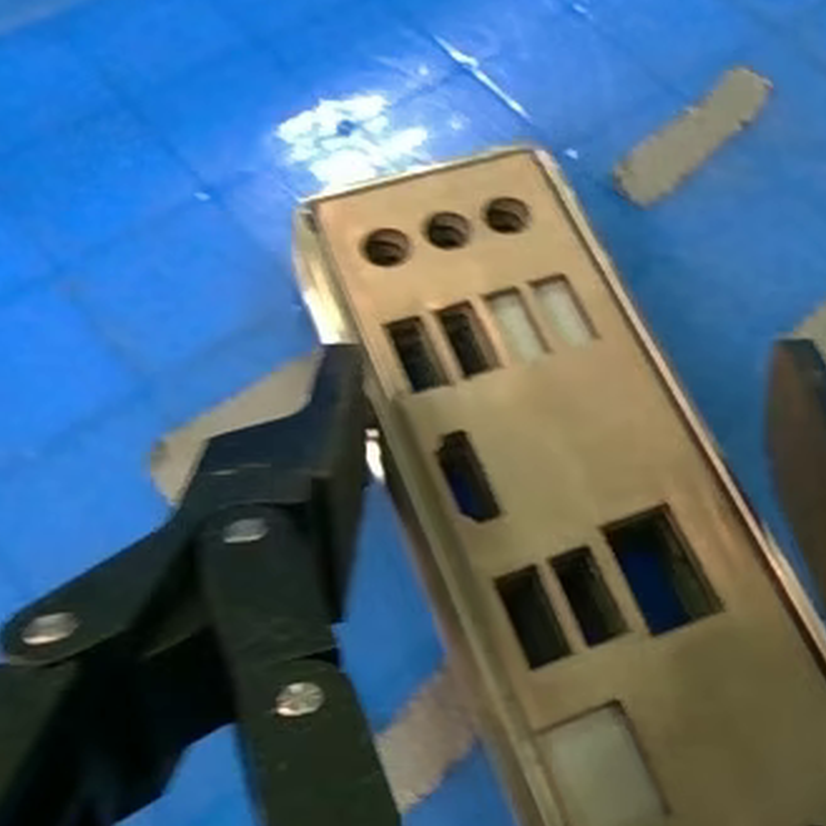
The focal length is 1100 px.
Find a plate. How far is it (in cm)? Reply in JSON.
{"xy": [558, 508], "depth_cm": 15.2}
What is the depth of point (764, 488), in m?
0.172
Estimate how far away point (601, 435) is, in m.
0.160
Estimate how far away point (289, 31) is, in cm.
21.9
